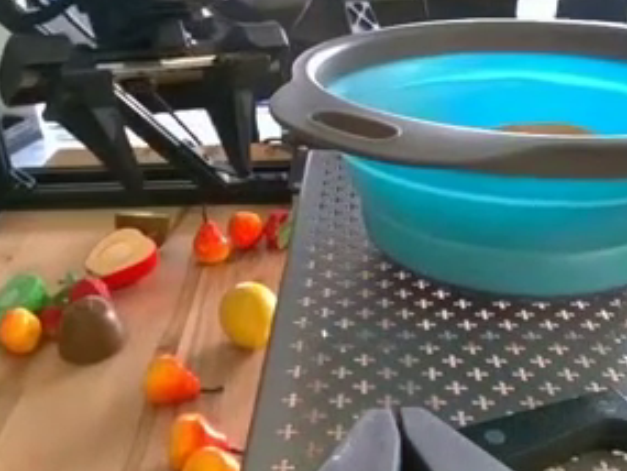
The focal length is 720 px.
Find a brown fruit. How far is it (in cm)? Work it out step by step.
Position in the image: (91, 329)
Edges: (57, 346), (116, 317)
Size in the image = sqrt((116 - 57)**2 + (346 - 317)**2) = 66 px
Real size ~ 4.5 cm
Distance from the camera = focal length * real size / size in the image = 720 * 4.5 / 66 = 49.1 cm
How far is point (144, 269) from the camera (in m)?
0.579
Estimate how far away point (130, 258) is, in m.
0.569
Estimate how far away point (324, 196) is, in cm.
39.0
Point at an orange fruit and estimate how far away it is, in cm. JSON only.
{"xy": [18, 331], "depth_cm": 49.7}
